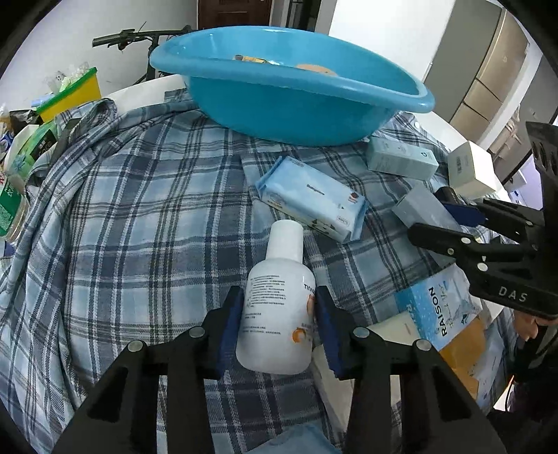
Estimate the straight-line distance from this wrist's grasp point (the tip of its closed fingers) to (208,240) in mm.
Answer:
64

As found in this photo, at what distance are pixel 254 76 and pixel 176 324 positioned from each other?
0.527ft

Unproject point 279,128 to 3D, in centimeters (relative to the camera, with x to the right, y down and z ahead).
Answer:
(0.1, -9.7, 17.6)

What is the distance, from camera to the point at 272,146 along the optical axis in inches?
8.19

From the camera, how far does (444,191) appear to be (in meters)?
0.177

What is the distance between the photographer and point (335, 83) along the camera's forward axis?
0.101m

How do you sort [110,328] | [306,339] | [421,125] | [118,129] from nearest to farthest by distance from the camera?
[306,339] → [110,328] → [118,129] → [421,125]

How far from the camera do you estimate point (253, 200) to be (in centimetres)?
16.9

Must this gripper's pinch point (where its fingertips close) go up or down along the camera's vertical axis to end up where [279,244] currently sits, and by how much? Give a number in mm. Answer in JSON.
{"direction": "up", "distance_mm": 30}

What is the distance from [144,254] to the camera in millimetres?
139

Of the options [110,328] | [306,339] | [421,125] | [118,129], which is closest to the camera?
[306,339]

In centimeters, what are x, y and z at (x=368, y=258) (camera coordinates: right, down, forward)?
(7.2, 1.8, 16.0)

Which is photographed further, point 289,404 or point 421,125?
point 421,125

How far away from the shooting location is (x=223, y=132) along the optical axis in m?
0.213

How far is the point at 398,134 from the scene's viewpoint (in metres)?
0.265

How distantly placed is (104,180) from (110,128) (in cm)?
6.1

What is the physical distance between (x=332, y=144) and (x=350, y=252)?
118 millimetres

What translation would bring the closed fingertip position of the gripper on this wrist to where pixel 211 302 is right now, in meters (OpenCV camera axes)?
(-0.044, 0.009, 0.000)

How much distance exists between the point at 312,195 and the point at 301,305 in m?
0.087

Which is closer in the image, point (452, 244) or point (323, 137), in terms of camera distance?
point (452, 244)

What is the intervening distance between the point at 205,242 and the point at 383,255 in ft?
0.463

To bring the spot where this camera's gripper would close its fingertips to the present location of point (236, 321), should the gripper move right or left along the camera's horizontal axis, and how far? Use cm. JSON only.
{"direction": "left", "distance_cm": 1.9}

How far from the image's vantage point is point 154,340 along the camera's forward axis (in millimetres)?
112

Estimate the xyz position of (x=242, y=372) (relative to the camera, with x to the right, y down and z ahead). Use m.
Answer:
(-0.022, 0.084, 0.112)

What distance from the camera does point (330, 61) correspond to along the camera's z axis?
0.278m

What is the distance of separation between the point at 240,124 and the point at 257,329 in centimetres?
17.8

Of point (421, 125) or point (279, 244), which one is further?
point (421, 125)
